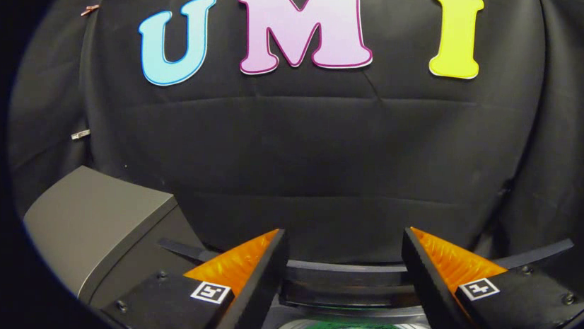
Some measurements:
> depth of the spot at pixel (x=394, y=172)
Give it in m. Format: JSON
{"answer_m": 0.639}
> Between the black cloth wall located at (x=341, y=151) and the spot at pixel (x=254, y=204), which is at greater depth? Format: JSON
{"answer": "spot at pixel (x=254, y=204)"}
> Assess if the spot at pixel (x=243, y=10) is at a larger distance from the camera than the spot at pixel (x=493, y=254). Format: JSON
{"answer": false}
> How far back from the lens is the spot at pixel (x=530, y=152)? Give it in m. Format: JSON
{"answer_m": 0.462}
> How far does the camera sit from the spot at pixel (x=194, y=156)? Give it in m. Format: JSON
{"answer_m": 0.752}
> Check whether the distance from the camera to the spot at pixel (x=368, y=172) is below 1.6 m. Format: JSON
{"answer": true}
